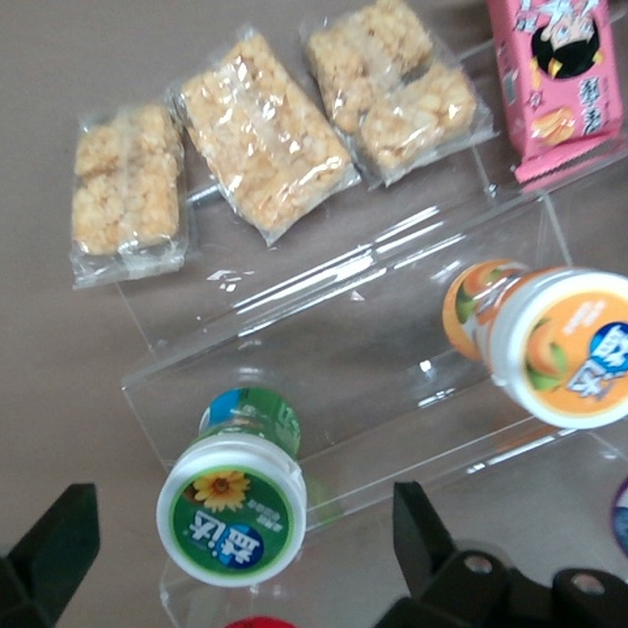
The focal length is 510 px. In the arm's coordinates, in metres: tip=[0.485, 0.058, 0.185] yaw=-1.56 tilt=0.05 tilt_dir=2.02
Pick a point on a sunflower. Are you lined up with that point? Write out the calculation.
Sunflower: pixel (232, 503)
Where the gripper would land: (259, 448)
Offset right in the picture: about -0.009 m
Offset up in the picture: about -0.019 m
Picture right, in the arm's axes = (cos(yaw), sin(yaw)) = (cos(-1.56), sin(-1.56)) = (0.011, -1.000)
Picture up, in the arm's axes = (-sin(yaw), cos(yaw)) = (1.000, 0.011)
Move = offset right * picture right + offset up * picture up = -0.009 * (0.011, -1.000) + (-0.019) * (1.000, 0.011) = (-0.019, 0.009) m
New position = tip + move = (0.485, 0.058) + (-0.019, 0.009) = (0.466, 0.067) m
Distance to move = sqrt((-0.019)^2 + 0.009^2) = 0.021 m
Lined up (within 0.02 m)? 0.021 >= 0.02, so no
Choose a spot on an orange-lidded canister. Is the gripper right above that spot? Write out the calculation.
Orange-lidded canister: pixel (571, 347)
Where the gripper would land: (259, 448)
Offset right in the picture: about 0.106 m
Offset up in the picture: about 0.038 m
Picture right, in the arm's axes = (cos(yaw), sin(yaw)) = (cos(-1.56), sin(-1.56)) = (0.011, -1.000)
Picture up, in the arm's axes = (-sin(yaw), cos(yaw)) = (1.000, 0.011)
Move = offset right * picture right + offset up * picture up = 0.106 * (0.011, -1.000) + 0.038 * (1.000, 0.011) = (0.039, -0.106) m
New position = tip + move = (0.485, 0.058) + (0.039, -0.106) = (0.524, -0.048) m
Distance to move = sqrt(0.039^2 + (-0.106)^2) = 0.113 m
Lined up (within 0.02 m)? 0.113 >= 0.02, so no
